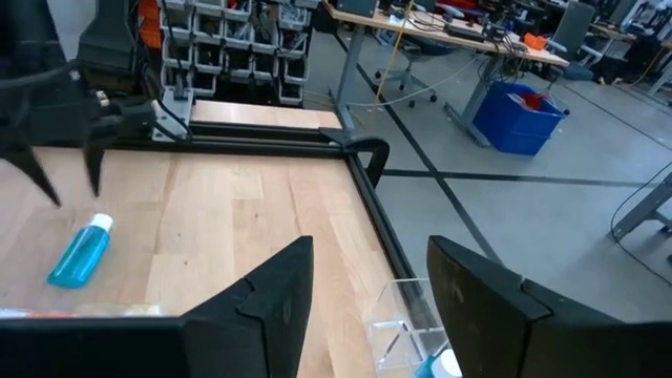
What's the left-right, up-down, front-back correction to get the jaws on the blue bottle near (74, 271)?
Your fingertips get to the blue bottle near (74, 271) if you move the hand 28.3 centimetres left, 14.4 centimetres down and 19.9 centimetres forward.

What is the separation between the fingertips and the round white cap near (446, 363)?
The round white cap near (446, 363) is located 22.9 centimetres from the end effector's fingertips.

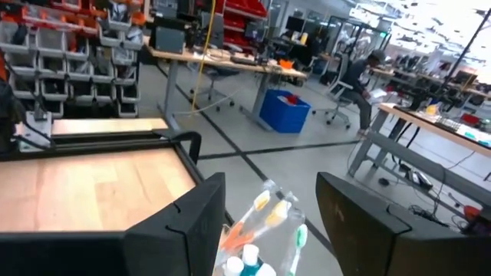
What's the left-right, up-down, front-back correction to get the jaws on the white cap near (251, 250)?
Your fingertips get to the white cap near (251, 250) if you move the hand 0.4 centimetres left, 22.3 centimetres down and 18.5 centimetres forward.

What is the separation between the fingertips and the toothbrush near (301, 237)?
The toothbrush near (301, 237) is located 26.2 centimetres from the end effector's fingertips.

